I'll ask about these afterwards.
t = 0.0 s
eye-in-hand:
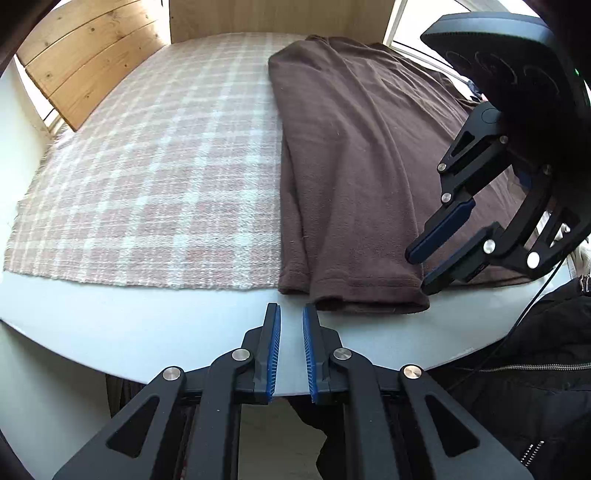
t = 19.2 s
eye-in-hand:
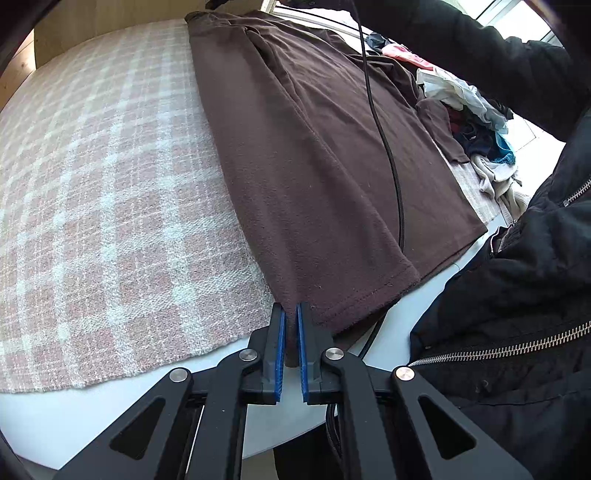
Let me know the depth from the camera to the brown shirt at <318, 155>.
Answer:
17.0 cm
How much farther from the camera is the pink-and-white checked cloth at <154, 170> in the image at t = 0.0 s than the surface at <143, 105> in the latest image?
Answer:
4.1 cm
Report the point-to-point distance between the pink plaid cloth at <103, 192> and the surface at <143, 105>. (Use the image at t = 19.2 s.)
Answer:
10.7 cm
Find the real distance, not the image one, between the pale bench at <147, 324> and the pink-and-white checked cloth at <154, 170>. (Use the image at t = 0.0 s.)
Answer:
15.5 cm
